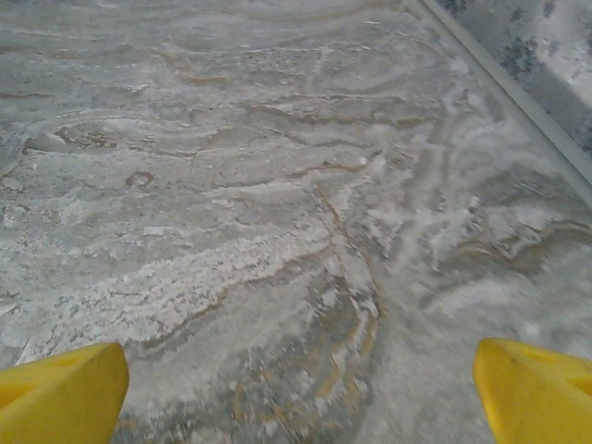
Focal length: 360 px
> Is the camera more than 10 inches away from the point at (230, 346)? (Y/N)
N.
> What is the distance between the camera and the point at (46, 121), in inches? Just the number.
8.7
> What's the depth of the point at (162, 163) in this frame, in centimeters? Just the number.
20.3
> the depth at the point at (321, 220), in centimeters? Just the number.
18.4
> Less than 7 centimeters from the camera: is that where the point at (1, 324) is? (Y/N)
N.
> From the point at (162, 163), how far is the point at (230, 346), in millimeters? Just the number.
112
